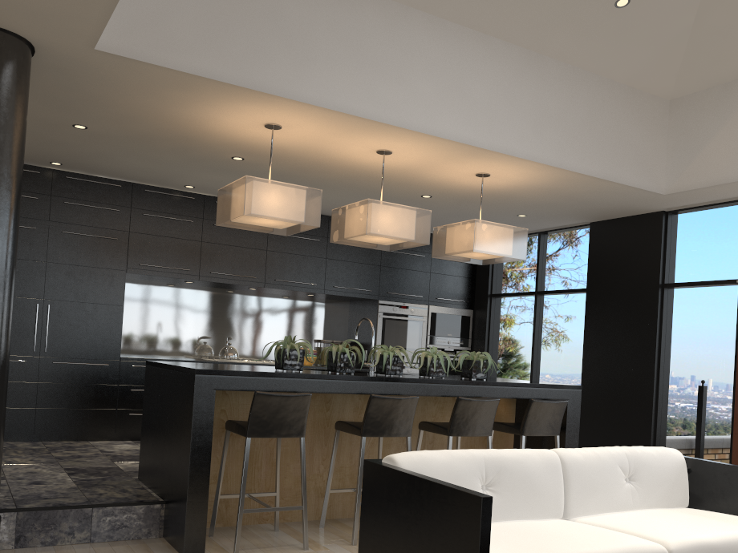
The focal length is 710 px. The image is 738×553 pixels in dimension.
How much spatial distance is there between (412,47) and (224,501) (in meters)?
3.30

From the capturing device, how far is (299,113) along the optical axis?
4672mm

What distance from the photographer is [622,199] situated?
6445 millimetres

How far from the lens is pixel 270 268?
7.61m

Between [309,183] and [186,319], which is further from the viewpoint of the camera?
[186,319]

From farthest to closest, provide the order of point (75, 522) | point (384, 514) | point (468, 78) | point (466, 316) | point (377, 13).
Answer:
1. point (466, 316)
2. point (468, 78)
3. point (377, 13)
4. point (75, 522)
5. point (384, 514)

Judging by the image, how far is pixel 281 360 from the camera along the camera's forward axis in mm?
4550

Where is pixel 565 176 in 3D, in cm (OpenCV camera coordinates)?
(158, -80, 581)

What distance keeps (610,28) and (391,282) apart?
3883mm

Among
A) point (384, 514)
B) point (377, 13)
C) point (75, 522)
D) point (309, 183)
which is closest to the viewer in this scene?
point (384, 514)

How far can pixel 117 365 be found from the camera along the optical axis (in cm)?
673

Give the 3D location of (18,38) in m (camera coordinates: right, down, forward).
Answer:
(-1.80, -1.22, 3.74)

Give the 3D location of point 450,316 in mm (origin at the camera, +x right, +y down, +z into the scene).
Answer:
(1012, 497, 8811)

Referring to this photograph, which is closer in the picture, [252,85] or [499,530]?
[499,530]

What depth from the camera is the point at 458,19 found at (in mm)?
5087

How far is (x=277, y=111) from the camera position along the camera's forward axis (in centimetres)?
465

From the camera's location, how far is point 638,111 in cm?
607

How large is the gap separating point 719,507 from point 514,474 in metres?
1.32

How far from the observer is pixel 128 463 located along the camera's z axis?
5.51 metres

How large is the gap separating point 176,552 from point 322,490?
1284mm

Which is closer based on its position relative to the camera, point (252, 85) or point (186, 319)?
point (252, 85)

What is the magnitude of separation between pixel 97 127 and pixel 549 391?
153 inches

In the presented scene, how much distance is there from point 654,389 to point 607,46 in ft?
10.3
